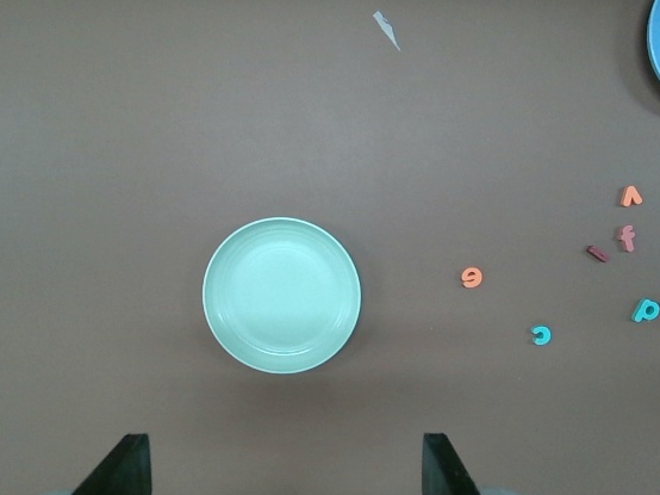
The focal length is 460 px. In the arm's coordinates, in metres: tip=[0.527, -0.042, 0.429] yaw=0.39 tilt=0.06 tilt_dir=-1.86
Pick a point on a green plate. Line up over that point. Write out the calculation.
Green plate: at (280, 288)
Where the gripper would land: (322, 271)
Offset right in the image ~ -0.054 m
Offset up in the image ~ -0.020 m
Image right, in the arm's axes = (cos(yaw), sin(yaw)) = (cos(0.39), sin(0.39)) = (0.925, 0.380)
Image up, in the arm's axes = (-sin(yaw), cos(yaw)) = (-0.380, 0.925)
Move = offset right * image right + offset up * image up = -0.054 * (0.925, 0.380) + (-0.020) * (-0.380, 0.925) = (-0.042, -0.039) m
Goal = tip + move = (0.527, -0.042) + (-0.042, -0.039) = (0.485, -0.081) m
Distance to move = sqrt((-0.042)**2 + (-0.039)**2) = 0.057 m
Lined up before the move (within 0.02 m)? 0.057 >= 0.02, so no
